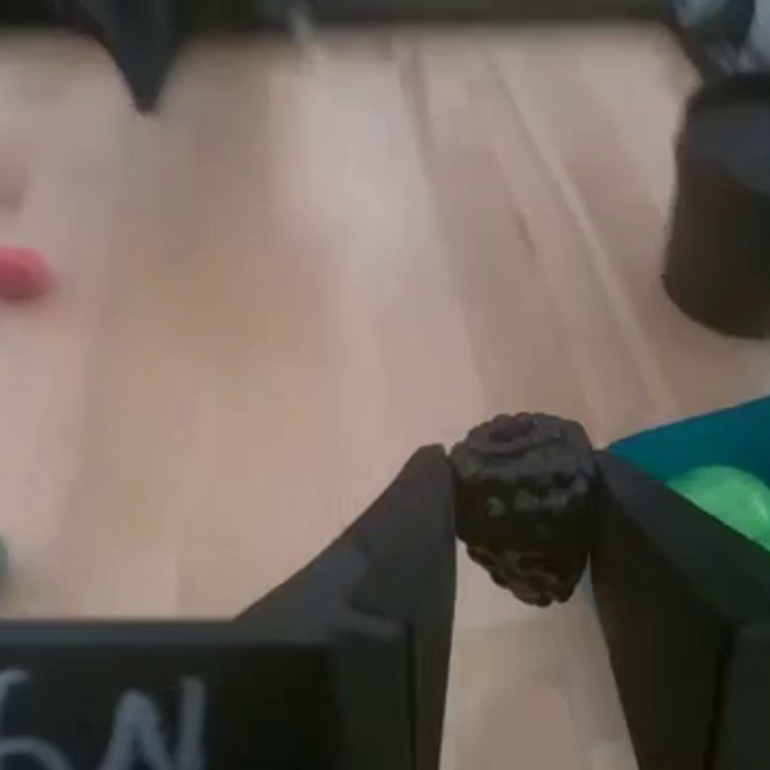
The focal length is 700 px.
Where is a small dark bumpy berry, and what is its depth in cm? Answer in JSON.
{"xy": [520, 505], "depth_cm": 10.3}
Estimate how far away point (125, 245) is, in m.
0.385
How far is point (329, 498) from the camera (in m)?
0.302
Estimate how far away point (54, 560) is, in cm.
28.2
